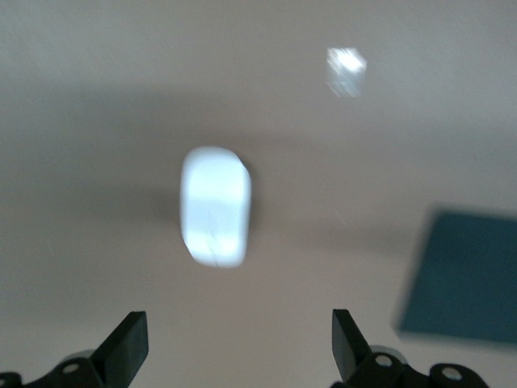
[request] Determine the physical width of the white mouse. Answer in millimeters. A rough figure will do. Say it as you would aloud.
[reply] Seventy millimetres
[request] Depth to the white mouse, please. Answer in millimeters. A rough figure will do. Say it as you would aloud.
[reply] Three hundred millimetres
